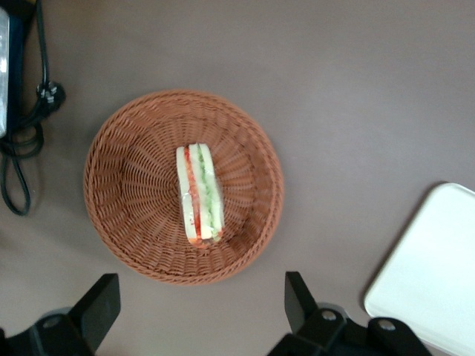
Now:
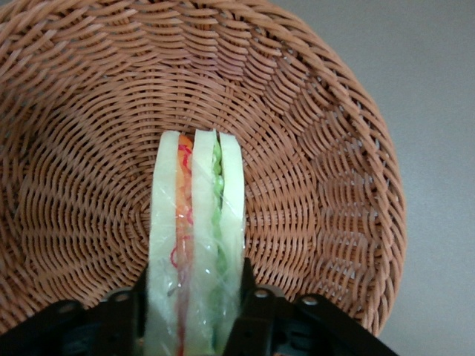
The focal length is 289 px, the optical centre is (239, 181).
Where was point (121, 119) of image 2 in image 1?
[158, 145]
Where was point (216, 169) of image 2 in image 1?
[200, 159]
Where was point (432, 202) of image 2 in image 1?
[309, 153]
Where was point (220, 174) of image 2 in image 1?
[202, 160]
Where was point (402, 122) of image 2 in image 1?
[285, 118]
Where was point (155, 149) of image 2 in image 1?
[175, 155]
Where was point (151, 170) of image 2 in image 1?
[175, 164]
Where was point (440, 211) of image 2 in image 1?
[314, 157]
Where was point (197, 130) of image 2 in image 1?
[190, 144]
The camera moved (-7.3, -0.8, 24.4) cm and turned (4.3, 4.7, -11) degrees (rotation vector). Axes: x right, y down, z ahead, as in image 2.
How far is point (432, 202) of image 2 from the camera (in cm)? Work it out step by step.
Same point in image 1: (309, 153)
Lens distortion: small
Without the rotation = (309, 153) rotated by (-4.3, -4.7, 11) degrees = (286, 186)
Disparity in x = 286 - 432 = -146 px
Pixels from centre = 286 - 239 = 47 px
Depth = (focal length * move right - pixels from centre * move ahead) / disparity = (289 * (-7.3) - 47 * 24.4) / (-146) = (-2109.7 - 1146.8) / (-146) = -3256.5 / (-146) = 22.3 cm
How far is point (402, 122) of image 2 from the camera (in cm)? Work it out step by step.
Same point in image 1: (285, 118)
Lens distortion: small
Without the rotation = (285, 118) rotated by (-4.3, -4.7, 11) degrees = (269, 148)
Disparity in x = 269 - 402 = -133 px
Pixels from centre = 269 - 239 = 30 px
Depth = (focal length * move right - pixels from centre * move ahead) / disparity = (289 * (-7.3) - 30 * 24.4) / (-133) = (-2109.7 - 732) / (-133) = -2841.7 / (-133) = 21.4 cm
